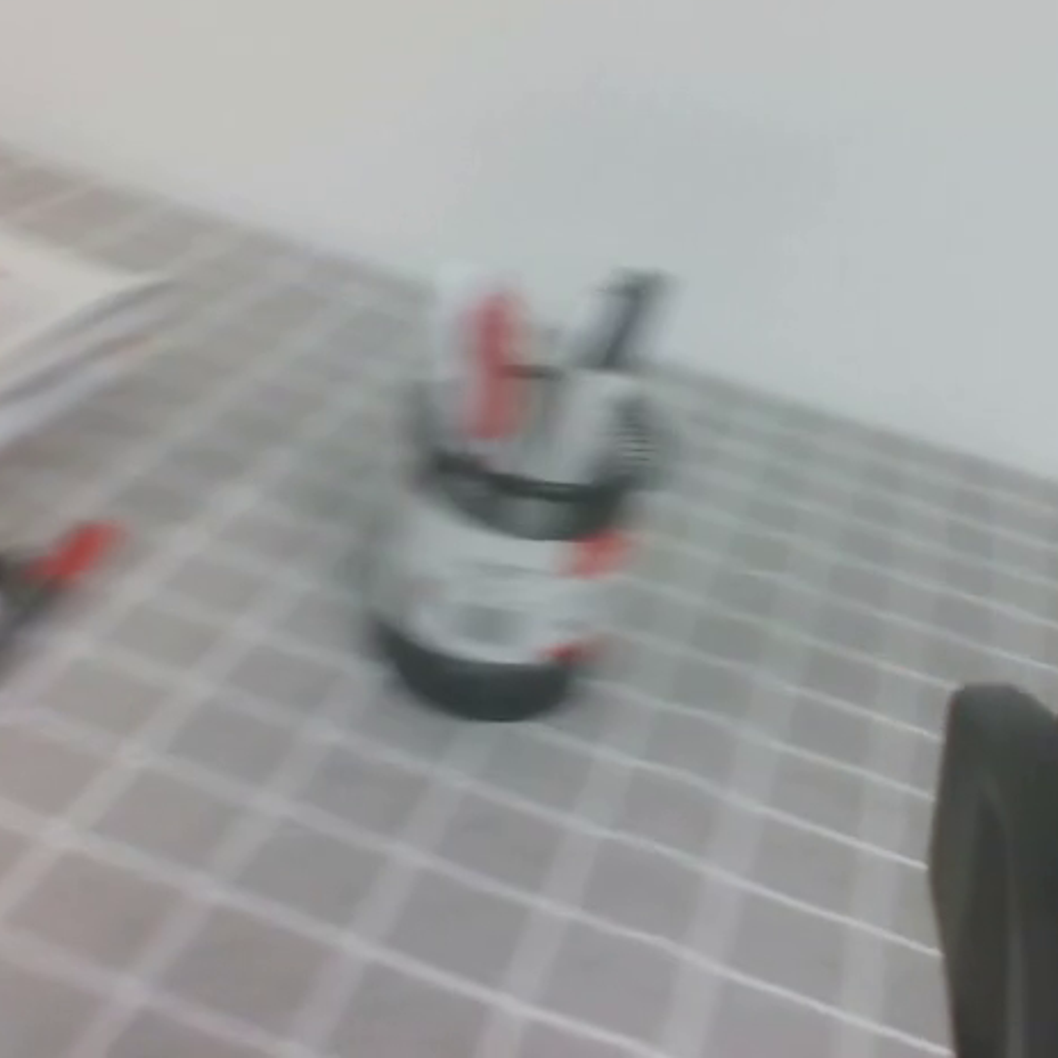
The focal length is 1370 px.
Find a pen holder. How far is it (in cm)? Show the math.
Position in the image: (500, 548)
Edge pixels: (393, 517), (616, 575)
Size in pixels = √((616 - 393)² + (575 - 517)²) = 230 px
Real size ≈ 8.1 cm
Depth = focal length · real size / size in pixels = 1370 · 8.1 / 230 = 48.2 cm
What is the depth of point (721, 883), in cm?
44.5
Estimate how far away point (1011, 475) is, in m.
0.759
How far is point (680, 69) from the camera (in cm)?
71.3
